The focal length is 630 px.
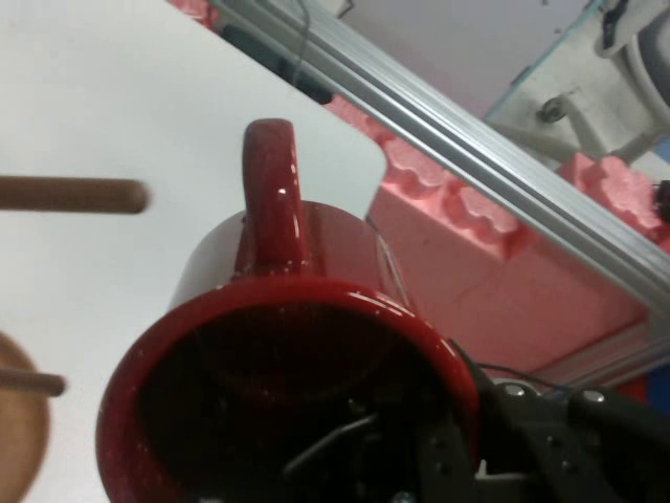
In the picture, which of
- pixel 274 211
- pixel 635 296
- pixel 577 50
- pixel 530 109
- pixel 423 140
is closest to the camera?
pixel 274 211

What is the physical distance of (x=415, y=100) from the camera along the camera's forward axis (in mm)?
848

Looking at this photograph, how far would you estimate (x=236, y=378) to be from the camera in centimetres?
18.8

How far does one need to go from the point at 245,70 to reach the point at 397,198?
44.8 cm

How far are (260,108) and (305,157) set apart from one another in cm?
6.6

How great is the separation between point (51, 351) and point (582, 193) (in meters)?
0.798

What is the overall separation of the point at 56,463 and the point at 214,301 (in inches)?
13.11

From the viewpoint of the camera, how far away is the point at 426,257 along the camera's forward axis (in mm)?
1129

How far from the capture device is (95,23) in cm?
58.2

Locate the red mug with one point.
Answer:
(294,357)

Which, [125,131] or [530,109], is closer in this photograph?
[125,131]

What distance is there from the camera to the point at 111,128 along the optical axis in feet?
1.752

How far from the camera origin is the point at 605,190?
1006 mm

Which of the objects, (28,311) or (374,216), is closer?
(28,311)

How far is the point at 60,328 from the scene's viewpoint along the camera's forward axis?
43.2 centimetres

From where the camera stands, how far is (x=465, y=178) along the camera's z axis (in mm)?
905

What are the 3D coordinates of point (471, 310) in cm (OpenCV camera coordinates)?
(26.0, 11.5, 121.2)

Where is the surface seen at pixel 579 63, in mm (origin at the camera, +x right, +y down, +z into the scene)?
(868, -668, 2276)
